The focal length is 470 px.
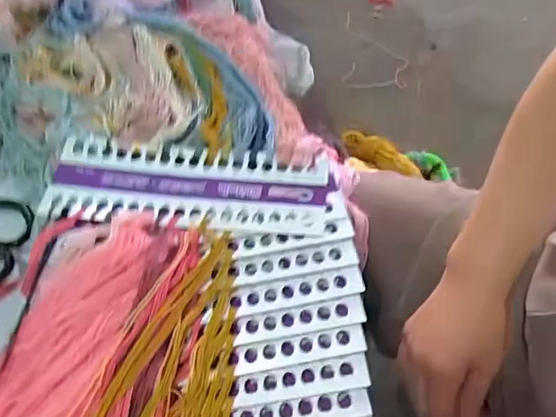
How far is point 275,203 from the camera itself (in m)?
0.394

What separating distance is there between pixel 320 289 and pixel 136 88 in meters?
0.280

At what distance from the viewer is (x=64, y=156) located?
424mm

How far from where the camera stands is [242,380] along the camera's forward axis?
0.329 m

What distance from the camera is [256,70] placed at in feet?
1.704

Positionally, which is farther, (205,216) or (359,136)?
(359,136)

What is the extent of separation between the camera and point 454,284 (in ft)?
1.288

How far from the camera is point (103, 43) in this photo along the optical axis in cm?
50.8

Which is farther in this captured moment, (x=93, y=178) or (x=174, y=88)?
(x=174, y=88)

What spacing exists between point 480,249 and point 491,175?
61 mm

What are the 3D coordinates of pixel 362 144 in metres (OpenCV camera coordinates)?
(0.201, -0.153, 1.117)

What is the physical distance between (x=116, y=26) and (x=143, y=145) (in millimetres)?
182

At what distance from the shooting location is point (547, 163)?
1.225ft

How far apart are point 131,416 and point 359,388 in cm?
15.2

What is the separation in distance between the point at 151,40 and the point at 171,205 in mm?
214

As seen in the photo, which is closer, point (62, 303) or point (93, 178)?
point (62, 303)

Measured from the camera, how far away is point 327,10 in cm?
190.2

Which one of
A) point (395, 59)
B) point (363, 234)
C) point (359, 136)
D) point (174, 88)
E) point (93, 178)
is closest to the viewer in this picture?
point (93, 178)

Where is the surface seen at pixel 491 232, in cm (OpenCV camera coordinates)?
(17.5, 2.0, 38.2)

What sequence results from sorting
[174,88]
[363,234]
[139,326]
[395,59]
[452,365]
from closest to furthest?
[139,326] < [452,365] < [174,88] < [363,234] < [395,59]

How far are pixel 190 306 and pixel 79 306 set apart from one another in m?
0.079

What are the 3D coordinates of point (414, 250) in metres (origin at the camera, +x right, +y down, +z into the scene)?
(0.162, 0.050, 0.555)

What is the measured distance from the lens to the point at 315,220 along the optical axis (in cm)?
38.3
